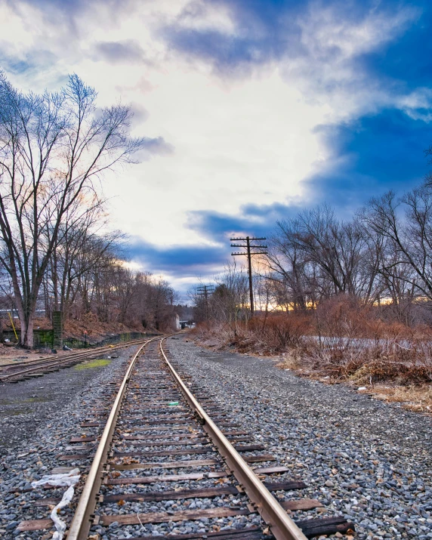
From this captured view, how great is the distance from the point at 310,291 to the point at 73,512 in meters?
34.5

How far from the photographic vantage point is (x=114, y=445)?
497cm

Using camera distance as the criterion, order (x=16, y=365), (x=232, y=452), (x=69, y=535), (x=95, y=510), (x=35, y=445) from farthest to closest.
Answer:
1. (x=16, y=365)
2. (x=35, y=445)
3. (x=232, y=452)
4. (x=95, y=510)
5. (x=69, y=535)

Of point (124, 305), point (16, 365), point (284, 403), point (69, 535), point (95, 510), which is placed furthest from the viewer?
point (124, 305)

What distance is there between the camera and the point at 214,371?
42.8ft

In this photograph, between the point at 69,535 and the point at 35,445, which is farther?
the point at 35,445

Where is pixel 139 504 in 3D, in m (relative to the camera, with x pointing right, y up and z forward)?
(-0.67, -2.06, 3.36)

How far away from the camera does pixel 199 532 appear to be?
2.87 m

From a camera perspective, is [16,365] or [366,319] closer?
[366,319]

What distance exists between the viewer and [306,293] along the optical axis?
3591cm

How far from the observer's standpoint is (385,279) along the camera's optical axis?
3294 centimetres

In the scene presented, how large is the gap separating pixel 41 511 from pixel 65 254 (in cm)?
3282

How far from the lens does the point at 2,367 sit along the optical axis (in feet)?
49.3

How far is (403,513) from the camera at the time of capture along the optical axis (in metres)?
3.18

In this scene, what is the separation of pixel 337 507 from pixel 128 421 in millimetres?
3899

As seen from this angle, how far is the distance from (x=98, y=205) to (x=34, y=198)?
4116 millimetres

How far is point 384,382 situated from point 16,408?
8.27 metres

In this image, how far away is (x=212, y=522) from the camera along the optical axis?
3.04m

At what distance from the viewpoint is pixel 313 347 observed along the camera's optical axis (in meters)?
13.2

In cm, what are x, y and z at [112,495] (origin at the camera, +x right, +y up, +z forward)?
(-94, -205, 349)

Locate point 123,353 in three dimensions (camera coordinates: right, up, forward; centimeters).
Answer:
(-534, -484, 2211)

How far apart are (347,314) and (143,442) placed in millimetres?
9482

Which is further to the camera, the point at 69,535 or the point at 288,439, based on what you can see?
the point at 288,439
